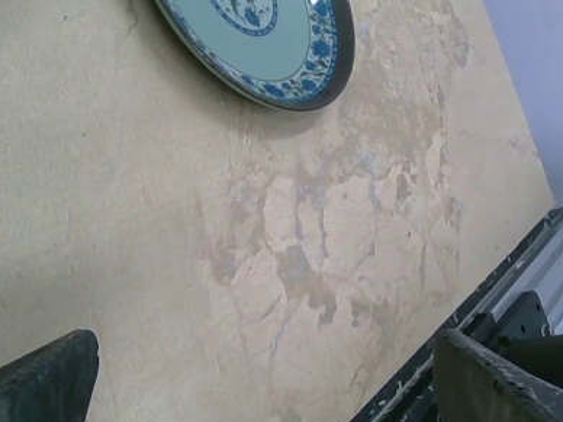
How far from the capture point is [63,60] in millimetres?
231

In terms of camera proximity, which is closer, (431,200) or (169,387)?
(169,387)

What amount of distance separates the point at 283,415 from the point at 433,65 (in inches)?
12.53

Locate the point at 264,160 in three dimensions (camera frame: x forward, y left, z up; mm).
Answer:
(297, 9, 26)

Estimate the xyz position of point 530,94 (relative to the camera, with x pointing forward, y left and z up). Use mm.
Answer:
(600, -265, 123)

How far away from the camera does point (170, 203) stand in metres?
0.249

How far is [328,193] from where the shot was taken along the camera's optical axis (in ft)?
1.074

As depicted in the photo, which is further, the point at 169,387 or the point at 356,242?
the point at 356,242

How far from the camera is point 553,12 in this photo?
0.571 metres

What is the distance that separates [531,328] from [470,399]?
0.373 metres

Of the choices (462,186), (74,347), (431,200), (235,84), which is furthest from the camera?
(462,186)

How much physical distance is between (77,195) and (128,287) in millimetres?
41

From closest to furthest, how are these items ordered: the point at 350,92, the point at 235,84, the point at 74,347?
the point at 74,347 < the point at 235,84 < the point at 350,92

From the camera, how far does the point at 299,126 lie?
32.4cm

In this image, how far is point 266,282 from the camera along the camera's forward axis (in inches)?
10.85

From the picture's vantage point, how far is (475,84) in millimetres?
514

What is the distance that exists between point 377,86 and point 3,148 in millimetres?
261

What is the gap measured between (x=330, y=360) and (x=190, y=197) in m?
0.113

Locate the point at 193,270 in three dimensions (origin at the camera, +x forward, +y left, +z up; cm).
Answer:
(24.8, 3.8, -2.6)

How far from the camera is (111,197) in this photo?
22.9cm

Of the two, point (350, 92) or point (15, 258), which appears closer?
point (15, 258)

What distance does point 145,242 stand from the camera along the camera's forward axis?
235 millimetres

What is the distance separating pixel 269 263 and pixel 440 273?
0.162 metres
